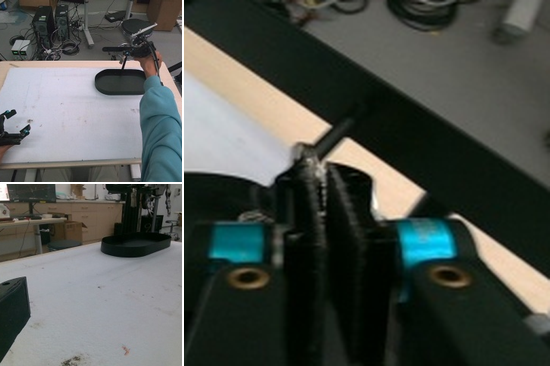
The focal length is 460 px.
Of the surface at x=472, y=72 and the long black bar seen at x=457, y=157, the more remote from the camera is the surface at x=472, y=72.
distance from the surface at x=280, y=70 to the long black bar seen at x=457, y=157 is roughly 56 mm
Measured in 3D, the distance from the surface at x=276, y=314 to the surface at x=197, y=138 is 282 mm.
The camera sees the surface at x=197, y=138 at a depth of 315 mm.
The distance between the lens and the surface at x=392, y=41 is 1483 mm.
Measured from the camera, the surface at x=276, y=314 is 60 mm away.
